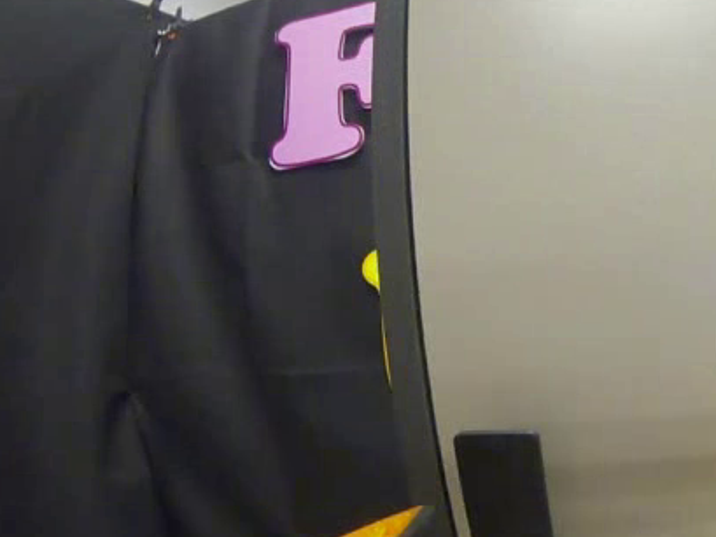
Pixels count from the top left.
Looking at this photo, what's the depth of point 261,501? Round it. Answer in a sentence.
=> In camera coordinates, point 261,501 has a depth of 98 cm.
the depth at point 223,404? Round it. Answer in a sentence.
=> The photo places point 223,404 at a depth of 102 cm.
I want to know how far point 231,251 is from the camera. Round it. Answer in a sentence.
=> The distance between the lens and point 231,251 is 106 cm.
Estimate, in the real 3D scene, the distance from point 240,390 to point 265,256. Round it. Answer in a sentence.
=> The 3D distance between point 240,390 and point 265,256 comes to 28 cm.
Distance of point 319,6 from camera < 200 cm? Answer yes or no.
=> Yes
